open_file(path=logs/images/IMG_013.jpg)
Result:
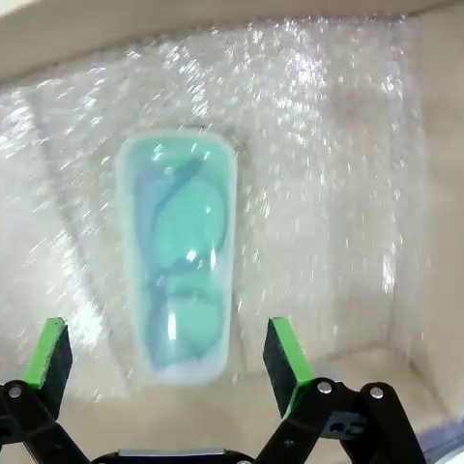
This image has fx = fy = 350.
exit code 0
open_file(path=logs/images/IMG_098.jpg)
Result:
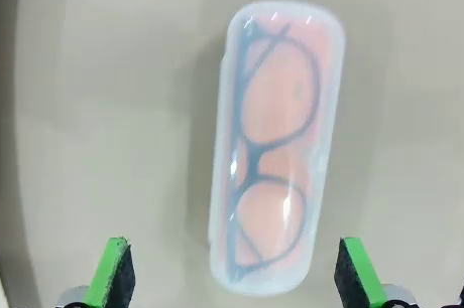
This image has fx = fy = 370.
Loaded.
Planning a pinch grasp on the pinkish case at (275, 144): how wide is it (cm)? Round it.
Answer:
6
